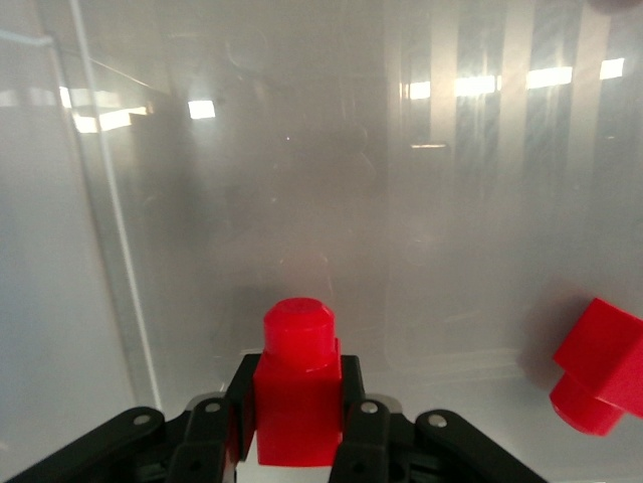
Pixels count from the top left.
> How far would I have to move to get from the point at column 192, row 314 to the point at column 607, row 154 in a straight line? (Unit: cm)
20.0 centimetres
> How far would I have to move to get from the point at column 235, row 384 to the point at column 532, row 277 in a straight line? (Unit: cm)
14.2 centimetres
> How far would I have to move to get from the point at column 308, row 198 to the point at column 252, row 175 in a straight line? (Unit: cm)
2.6 centimetres
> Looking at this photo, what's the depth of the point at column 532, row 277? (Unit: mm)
183 millimetres
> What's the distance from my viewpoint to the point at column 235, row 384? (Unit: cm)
13.5 centimetres
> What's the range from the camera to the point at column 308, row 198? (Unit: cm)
17.0 centimetres
